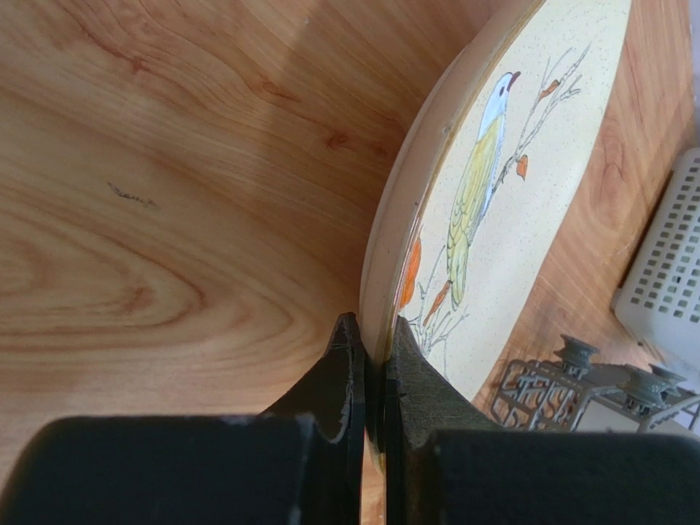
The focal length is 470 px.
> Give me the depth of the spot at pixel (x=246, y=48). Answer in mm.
127 millimeters
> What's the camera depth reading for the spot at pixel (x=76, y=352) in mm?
122 millimeters
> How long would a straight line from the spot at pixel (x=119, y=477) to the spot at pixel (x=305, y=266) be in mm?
135 millimeters
